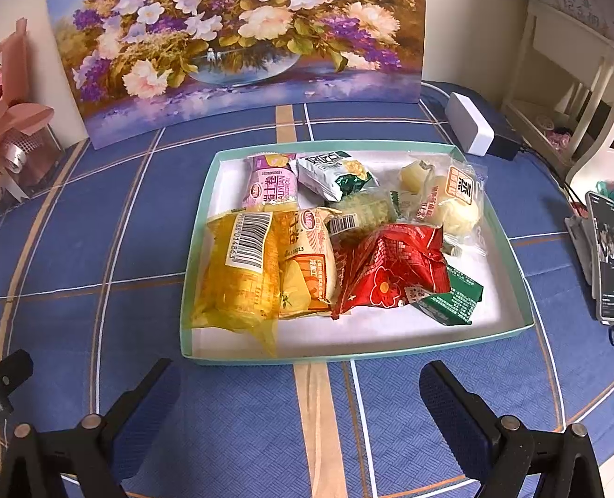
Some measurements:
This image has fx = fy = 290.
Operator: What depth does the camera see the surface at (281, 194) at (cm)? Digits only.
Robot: 25.5
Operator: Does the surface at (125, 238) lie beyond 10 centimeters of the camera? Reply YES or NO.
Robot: YES
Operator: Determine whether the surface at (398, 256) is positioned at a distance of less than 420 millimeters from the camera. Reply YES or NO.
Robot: YES
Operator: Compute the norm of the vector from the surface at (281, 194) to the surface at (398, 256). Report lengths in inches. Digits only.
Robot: 5.0
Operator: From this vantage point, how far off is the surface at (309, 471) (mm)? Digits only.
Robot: 160
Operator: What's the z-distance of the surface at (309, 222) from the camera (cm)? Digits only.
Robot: 21.2
